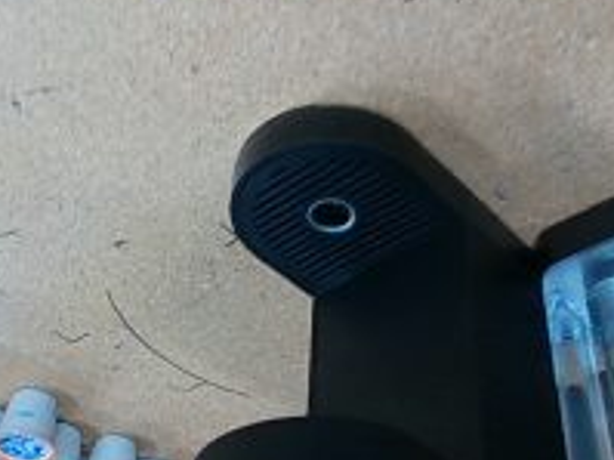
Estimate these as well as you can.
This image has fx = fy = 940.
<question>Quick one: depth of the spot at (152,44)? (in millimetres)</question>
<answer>I'd say 498 millimetres.</answer>
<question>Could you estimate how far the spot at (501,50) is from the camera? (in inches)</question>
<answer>Looks like 19 inches.</answer>
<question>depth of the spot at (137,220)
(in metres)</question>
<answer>Roughly 0.60 metres from the viewpoint.</answer>
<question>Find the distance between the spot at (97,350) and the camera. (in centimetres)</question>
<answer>I'd estimate 71 centimetres.</answer>
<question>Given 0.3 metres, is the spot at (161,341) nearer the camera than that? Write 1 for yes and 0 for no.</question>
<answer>0</answer>
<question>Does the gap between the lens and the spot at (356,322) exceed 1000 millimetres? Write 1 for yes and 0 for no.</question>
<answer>0</answer>
